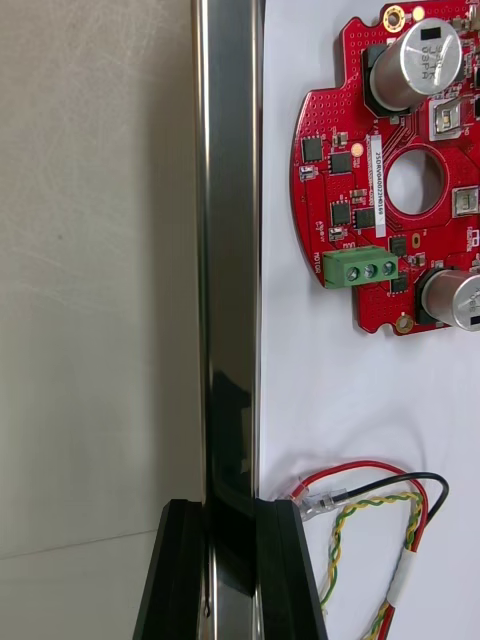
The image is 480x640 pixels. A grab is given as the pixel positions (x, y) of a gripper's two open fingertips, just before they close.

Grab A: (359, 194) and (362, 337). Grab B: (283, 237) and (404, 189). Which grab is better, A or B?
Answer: A

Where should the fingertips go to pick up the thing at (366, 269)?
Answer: [[360, 316], [361, 221]]

